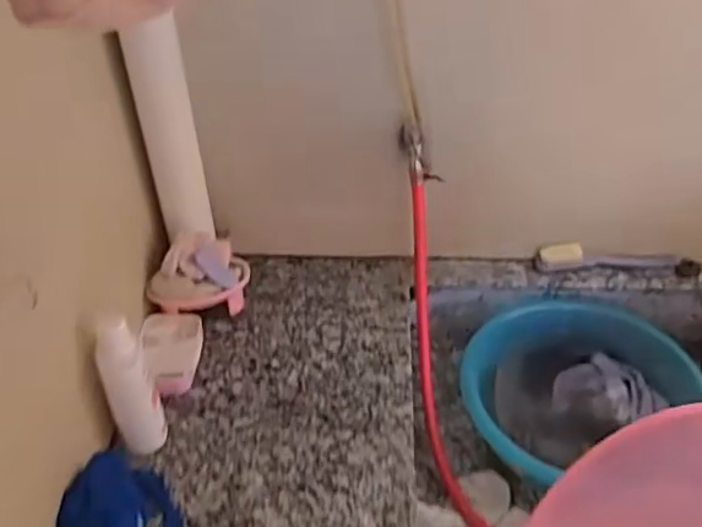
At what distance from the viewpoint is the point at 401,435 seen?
940 mm

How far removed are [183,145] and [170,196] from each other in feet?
0.277

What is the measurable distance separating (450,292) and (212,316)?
393 millimetres

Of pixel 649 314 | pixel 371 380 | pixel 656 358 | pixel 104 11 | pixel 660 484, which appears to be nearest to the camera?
pixel 104 11

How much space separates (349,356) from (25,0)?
2.393 ft

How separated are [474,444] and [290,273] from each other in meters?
0.403

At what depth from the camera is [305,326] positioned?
3.567 feet

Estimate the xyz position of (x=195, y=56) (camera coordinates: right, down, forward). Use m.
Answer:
(-0.249, -0.331, 1.114)

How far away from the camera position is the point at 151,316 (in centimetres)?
105.5

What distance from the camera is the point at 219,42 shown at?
1122mm

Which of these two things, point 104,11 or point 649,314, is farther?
point 649,314

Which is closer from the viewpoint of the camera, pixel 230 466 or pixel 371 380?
pixel 230 466

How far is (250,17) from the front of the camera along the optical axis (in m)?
1.122

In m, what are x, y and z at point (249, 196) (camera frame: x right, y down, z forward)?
(-0.180, -0.118, 1.232)

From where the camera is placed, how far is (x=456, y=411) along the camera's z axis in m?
1.179

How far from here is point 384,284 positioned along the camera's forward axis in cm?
115.6

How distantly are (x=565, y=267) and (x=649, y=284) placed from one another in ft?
0.491

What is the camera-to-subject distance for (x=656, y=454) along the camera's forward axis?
0.742 meters

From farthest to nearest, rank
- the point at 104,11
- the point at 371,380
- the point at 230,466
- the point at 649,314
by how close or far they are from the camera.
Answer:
1. the point at 649,314
2. the point at 371,380
3. the point at 230,466
4. the point at 104,11

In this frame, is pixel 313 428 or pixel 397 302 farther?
pixel 397 302

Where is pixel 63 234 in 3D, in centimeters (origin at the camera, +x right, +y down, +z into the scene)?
(-31.5, -3.1, 75.3)

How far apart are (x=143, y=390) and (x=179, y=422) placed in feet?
0.401

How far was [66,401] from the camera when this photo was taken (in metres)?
0.773
